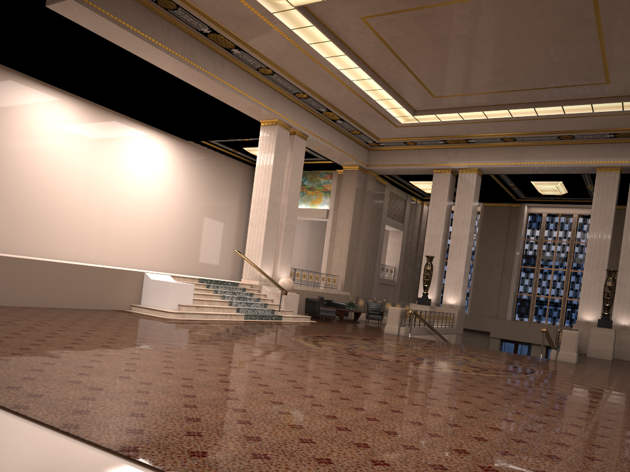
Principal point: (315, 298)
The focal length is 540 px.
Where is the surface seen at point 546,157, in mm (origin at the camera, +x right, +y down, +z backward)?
(8182, -4969, -19146)

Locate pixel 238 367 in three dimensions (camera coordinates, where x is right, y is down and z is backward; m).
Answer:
(-0.94, 0.85, -6.63)

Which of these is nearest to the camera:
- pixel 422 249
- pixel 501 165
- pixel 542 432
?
pixel 542 432

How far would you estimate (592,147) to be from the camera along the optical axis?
60.4 ft

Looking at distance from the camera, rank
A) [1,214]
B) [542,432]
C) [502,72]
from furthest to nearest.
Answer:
[1,214], [502,72], [542,432]

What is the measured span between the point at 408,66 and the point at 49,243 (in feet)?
40.2

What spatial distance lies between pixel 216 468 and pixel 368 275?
21487 millimetres

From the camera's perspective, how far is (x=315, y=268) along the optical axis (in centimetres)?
3119

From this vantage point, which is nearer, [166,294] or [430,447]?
[430,447]

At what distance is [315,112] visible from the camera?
19011mm

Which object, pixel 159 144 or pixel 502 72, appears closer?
pixel 502 72

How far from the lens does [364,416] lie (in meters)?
4.84

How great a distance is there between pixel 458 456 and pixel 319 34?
12.2 m

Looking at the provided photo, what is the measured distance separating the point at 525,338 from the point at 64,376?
23795 millimetres

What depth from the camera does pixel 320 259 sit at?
103 ft

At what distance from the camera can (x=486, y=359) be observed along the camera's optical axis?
38.8ft

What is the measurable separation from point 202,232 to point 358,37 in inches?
467

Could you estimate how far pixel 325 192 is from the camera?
948 inches

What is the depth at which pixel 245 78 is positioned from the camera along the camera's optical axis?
1582 centimetres

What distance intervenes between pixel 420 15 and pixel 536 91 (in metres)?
5.17

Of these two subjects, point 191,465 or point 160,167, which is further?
point 160,167

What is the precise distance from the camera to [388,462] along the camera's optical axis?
11.7 feet

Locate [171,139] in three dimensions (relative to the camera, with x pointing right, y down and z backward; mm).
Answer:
(-5580, -6208, -21146)
